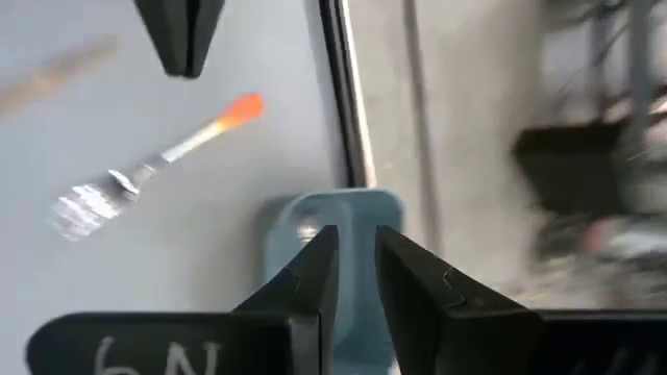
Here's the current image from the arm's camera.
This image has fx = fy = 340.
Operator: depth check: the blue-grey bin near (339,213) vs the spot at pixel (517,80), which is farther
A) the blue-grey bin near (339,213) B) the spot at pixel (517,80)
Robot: B)
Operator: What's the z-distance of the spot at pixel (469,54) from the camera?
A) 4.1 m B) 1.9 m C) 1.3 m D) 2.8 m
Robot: B)
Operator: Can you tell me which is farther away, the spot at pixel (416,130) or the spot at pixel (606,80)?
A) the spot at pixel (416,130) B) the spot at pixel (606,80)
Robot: B)
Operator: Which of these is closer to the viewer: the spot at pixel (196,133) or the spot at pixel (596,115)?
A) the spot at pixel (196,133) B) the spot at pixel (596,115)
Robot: A)
